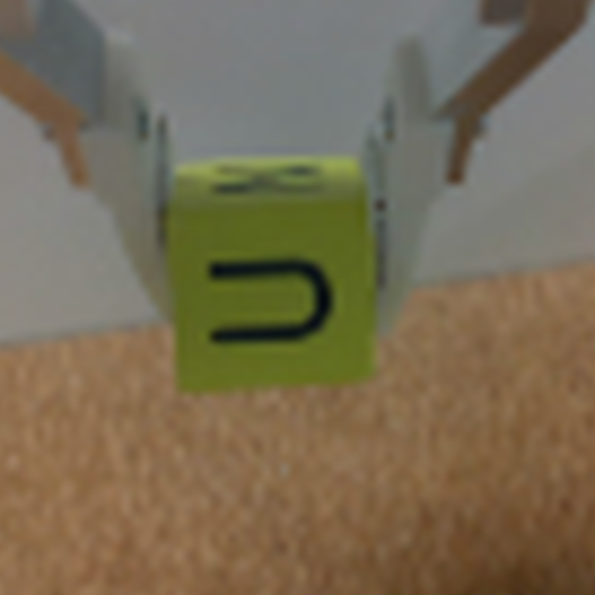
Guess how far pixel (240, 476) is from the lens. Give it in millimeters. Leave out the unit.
318
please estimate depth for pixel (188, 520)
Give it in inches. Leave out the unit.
12.1
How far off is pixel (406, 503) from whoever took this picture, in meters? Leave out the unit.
0.308
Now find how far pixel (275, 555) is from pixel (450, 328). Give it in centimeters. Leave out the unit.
12.2
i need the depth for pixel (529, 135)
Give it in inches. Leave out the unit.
13.7
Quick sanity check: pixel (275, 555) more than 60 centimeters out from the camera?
no
